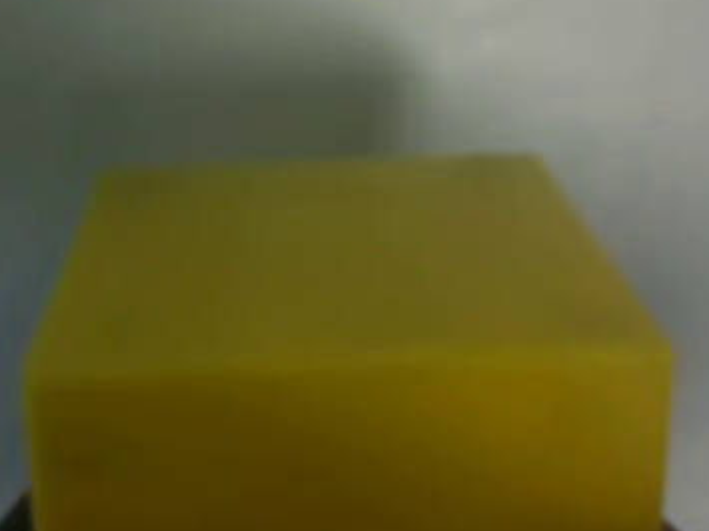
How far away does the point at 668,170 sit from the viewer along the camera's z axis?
14.8 centimetres

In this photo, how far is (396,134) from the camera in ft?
0.462

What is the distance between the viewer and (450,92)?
0.140 metres

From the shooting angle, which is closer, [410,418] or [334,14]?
[410,418]

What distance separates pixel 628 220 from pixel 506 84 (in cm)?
2.4

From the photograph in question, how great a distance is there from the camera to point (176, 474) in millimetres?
79

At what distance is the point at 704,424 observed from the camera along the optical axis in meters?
0.160

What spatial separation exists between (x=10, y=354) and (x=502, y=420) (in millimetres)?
79

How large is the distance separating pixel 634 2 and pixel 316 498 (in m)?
0.082

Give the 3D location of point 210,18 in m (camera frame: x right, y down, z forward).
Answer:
(-0.016, -0.027, 0.132)

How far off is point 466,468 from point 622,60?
0.246 feet

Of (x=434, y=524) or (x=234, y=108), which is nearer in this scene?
(x=434, y=524)

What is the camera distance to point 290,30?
0.134 meters

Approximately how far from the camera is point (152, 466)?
0.079 m

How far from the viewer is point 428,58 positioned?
0.138 m

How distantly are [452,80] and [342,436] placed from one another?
0.069 m

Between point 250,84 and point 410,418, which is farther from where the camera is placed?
point 250,84

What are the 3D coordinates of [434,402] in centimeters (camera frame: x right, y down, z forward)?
(0.5, 0.9, 7.9)

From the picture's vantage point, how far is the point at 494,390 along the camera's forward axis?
7.9 centimetres

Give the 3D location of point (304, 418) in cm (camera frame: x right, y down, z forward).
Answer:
(-0.3, 1.0, 7.9)
